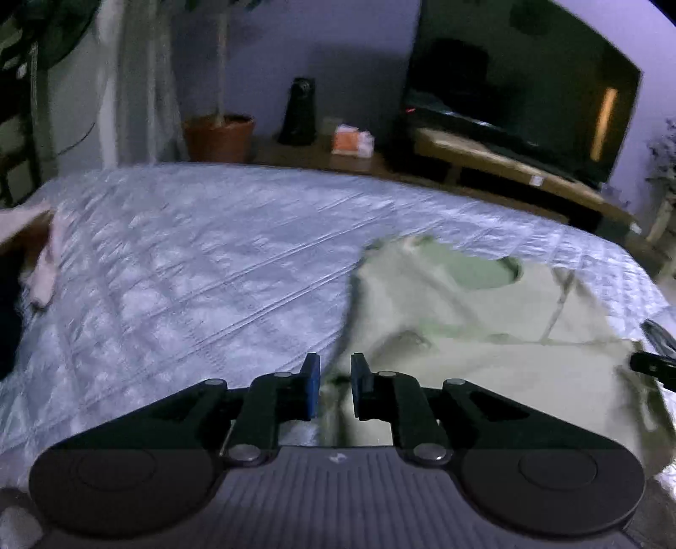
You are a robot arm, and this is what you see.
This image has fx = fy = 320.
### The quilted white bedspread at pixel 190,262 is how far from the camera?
It's about 26.8 cm away.

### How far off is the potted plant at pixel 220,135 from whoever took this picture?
It's about 79.5 cm away.

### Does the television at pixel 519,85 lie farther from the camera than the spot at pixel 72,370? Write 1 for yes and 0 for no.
1

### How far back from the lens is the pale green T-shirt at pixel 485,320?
The depth is 24.9 cm.

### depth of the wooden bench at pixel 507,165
The wooden bench at pixel 507,165 sits about 84.3 cm away.

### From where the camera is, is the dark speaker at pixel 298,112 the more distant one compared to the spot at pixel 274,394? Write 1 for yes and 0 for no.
1

